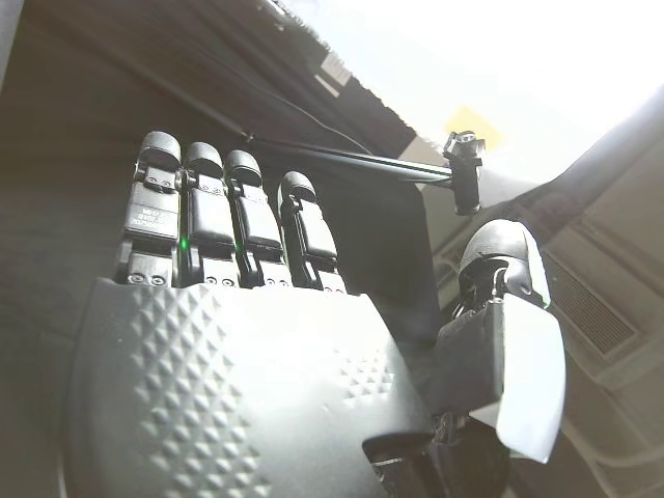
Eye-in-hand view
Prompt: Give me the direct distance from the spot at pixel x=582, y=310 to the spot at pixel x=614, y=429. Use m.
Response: 0.5 m.

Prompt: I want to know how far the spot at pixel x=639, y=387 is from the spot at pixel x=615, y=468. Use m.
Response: 0.3 m.

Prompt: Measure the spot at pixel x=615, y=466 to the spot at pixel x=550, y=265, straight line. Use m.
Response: 0.9 m.

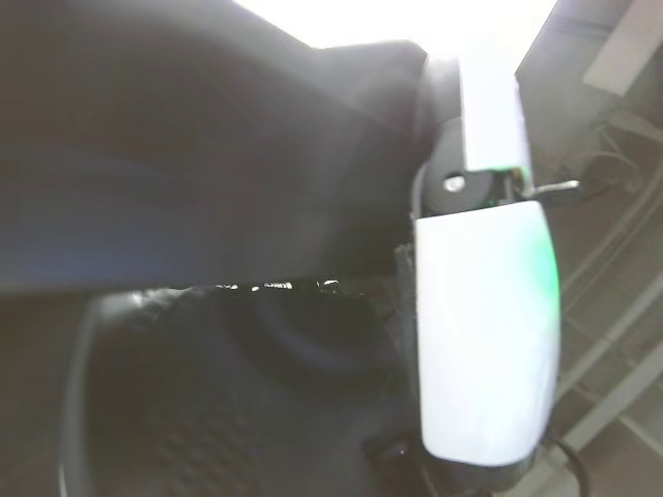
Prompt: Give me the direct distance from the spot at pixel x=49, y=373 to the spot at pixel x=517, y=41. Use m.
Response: 0.8 m.

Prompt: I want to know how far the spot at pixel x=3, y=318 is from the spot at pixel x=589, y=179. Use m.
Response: 2.4 m.

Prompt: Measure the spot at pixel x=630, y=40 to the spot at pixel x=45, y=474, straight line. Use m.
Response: 2.4 m.

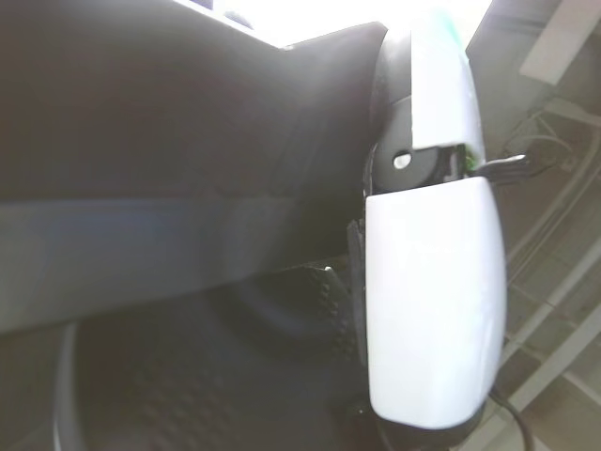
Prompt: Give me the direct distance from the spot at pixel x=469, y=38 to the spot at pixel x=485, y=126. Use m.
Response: 1.6 m.

